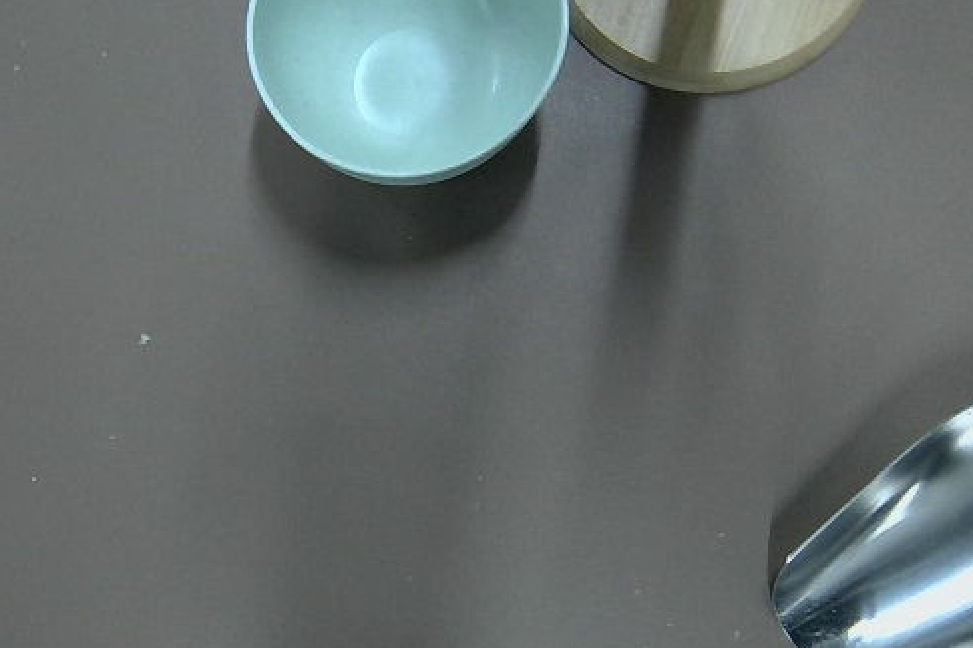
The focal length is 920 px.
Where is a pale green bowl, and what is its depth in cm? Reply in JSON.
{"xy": [406, 34], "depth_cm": 43.2}
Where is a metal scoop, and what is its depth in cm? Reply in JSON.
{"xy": [888, 597], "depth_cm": 37.4}
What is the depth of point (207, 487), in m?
0.424
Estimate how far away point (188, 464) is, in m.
0.427
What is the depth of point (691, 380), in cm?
40.5
